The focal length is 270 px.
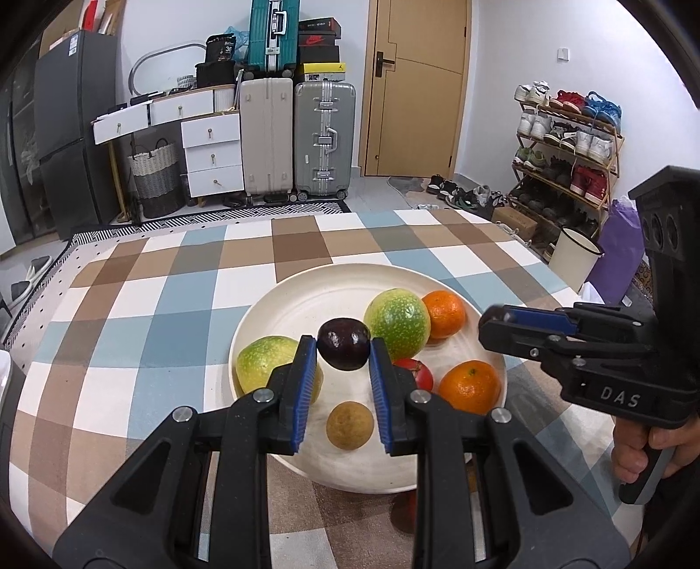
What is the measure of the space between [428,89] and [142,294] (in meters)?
2.33

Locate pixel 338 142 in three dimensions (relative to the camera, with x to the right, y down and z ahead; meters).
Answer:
(-0.022, -0.750, 1.415)

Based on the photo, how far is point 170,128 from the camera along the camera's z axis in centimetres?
143.7

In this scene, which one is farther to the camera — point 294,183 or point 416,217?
point 294,183

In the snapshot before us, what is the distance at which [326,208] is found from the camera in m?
1.53

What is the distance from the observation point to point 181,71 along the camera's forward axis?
3.861 feet

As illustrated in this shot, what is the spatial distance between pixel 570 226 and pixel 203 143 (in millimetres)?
2050

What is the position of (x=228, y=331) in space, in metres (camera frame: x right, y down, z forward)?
(-0.097, 0.049, 0.210)

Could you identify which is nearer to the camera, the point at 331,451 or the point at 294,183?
the point at 331,451

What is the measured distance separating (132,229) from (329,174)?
1279mm

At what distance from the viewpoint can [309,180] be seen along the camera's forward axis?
151.9cm

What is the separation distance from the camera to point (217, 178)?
1.39 meters

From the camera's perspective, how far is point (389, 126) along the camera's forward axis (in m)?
1.90

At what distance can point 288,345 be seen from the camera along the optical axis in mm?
145

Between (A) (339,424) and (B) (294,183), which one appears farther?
(B) (294,183)

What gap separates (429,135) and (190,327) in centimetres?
234.7

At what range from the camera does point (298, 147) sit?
140.0 centimetres

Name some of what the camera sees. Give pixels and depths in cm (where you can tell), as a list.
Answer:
- mandarin (445, 314): 19.3 cm
- small brown fruit (350, 424): 12.8 cm
- yellow-green fruit (263, 363): 13.4 cm
- dark purple fruit (344, 344): 11.5 cm
- worktop (131, 315): 20.8 cm
- red fruit (416, 371)
